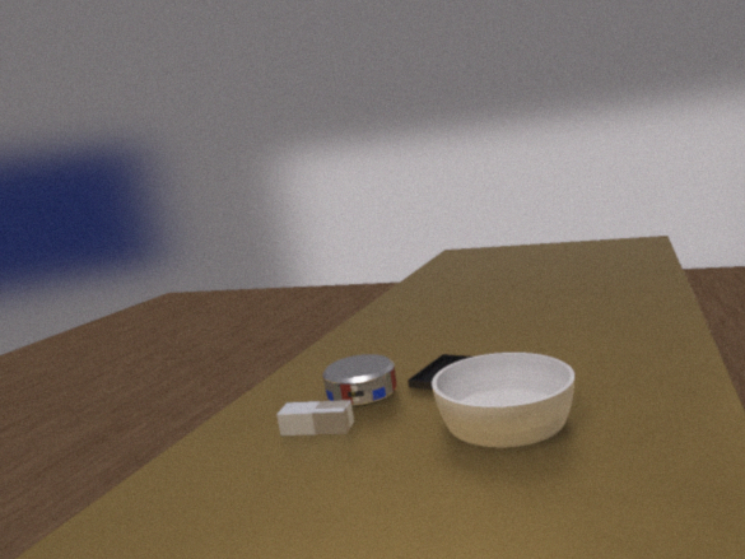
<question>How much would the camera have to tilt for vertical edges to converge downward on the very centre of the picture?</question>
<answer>approximately 79°</answer>
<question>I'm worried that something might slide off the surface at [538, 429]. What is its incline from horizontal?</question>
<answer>approximately 73°</answer>
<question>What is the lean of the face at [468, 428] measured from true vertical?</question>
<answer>approximately 16°</answer>
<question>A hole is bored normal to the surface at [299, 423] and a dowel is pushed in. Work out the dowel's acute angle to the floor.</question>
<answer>approximately 0°</answer>
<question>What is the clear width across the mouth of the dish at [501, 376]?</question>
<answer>approximately 0.131 meters</answer>
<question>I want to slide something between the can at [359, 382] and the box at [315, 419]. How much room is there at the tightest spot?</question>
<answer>approximately 0.035 meters</answer>
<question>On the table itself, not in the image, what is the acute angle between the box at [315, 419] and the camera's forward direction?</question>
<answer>approximately 75°</answer>
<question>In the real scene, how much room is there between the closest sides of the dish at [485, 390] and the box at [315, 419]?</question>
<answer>approximately 0.092 meters</answer>
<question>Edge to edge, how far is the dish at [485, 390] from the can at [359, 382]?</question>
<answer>approximately 0.078 meters</answer>
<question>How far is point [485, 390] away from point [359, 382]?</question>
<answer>approximately 0.140 meters</answer>
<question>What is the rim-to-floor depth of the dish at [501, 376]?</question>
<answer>approximately 0.039 meters</answer>
